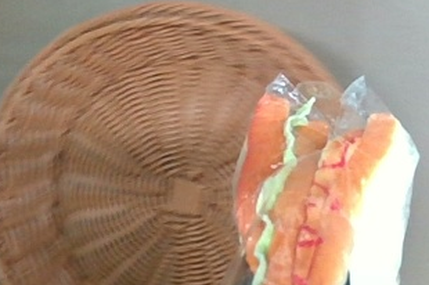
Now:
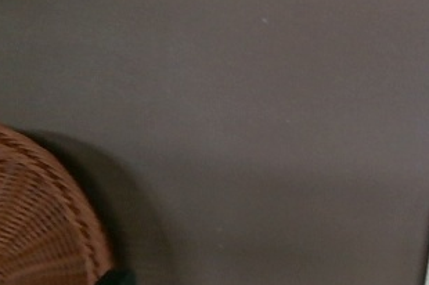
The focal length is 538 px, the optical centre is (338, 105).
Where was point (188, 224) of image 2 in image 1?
[414, 106]
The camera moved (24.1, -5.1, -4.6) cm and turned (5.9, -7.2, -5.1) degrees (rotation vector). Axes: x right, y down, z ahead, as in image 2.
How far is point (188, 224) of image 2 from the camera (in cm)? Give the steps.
Same point in image 1: (414, 106)
Lens distortion: small
Without the rotation = (414, 106) rotated by (-5.9, 7.2, 5.1) degrees = (482, 172)
Parallax in x = 482 - 188 = 294 px
Pixels from centre = 482 - 338 = 144 px
Depth = (focal length * move right - pixels from centre * move ahead) / parallax = (538 * 24.1 - 144 * (-4.6)) / 294 = (12965.8 - (-662.4)) / 294 = 13628.2 / 294 = 46.4 cm
